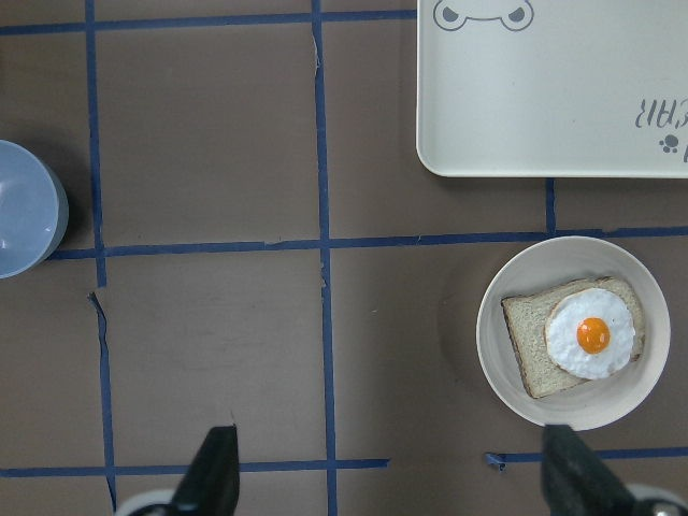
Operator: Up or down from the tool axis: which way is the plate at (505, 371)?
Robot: You'd move down.
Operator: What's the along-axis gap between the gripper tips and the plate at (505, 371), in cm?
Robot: About 35.4 centimetres.
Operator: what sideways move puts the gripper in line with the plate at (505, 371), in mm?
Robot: 151 millimetres to the right or so.
